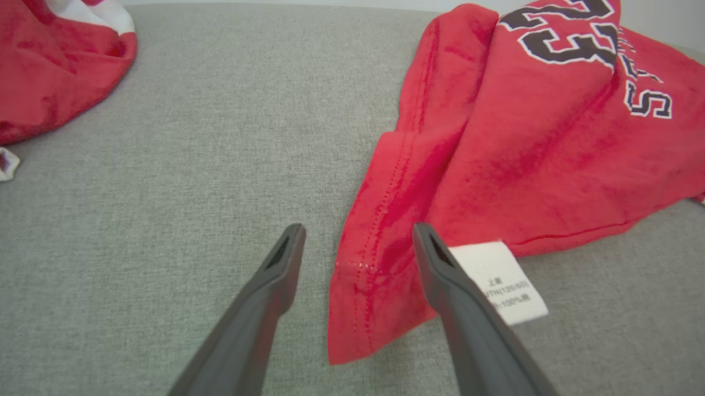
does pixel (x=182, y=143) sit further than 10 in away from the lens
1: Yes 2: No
2

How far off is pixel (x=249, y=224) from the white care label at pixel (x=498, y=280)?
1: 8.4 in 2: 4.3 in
2

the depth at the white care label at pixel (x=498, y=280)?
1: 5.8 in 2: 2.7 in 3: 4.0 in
3

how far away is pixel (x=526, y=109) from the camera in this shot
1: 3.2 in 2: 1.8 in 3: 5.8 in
3

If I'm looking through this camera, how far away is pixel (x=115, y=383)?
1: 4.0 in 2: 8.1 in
1

